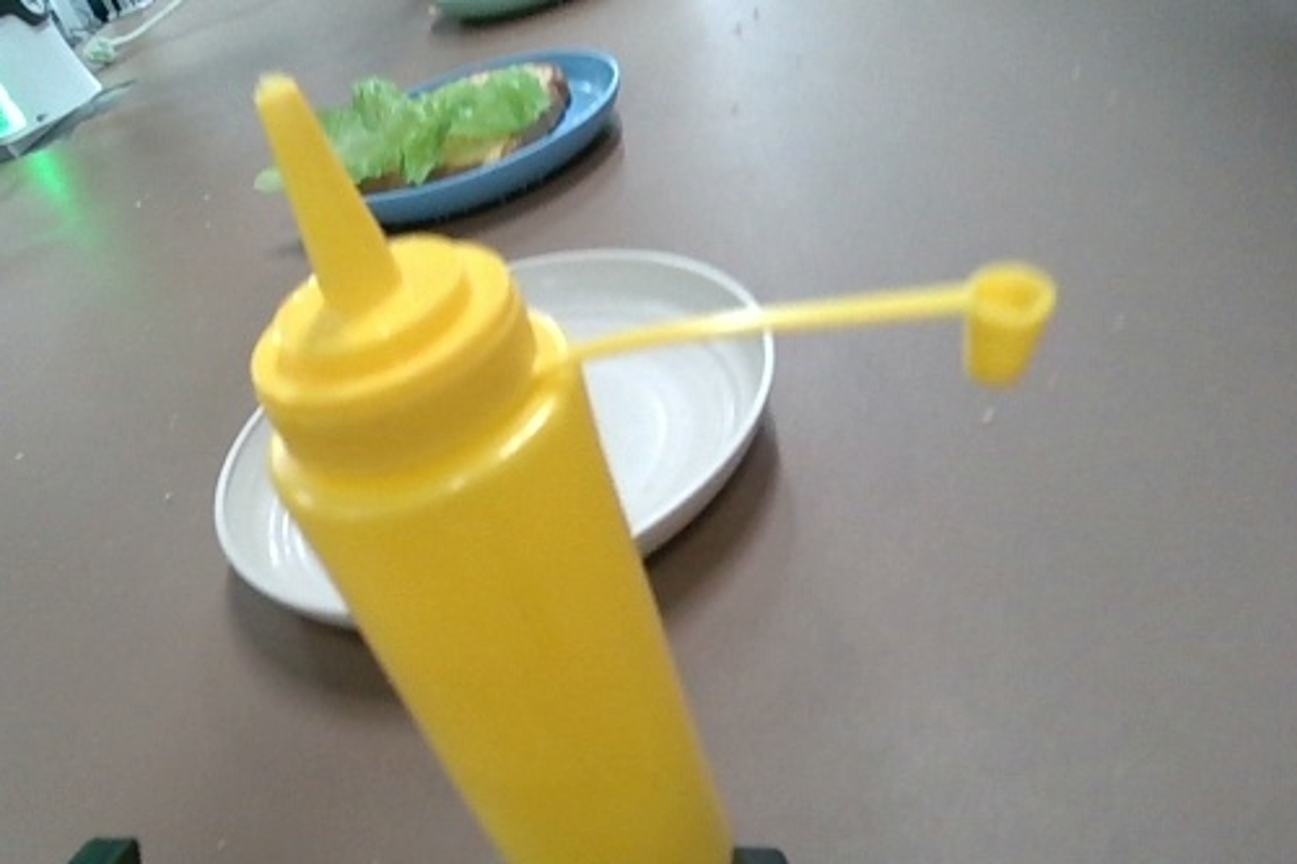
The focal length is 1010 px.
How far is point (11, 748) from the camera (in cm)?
32.2
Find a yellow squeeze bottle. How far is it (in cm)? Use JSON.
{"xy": [439, 470], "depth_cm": 12.4}
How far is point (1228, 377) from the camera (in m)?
0.285
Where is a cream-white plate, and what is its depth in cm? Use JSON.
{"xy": [675, 408], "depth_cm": 34.0}
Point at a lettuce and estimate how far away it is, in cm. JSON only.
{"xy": [387, 133], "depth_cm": 57.5}
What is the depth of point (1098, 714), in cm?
21.9
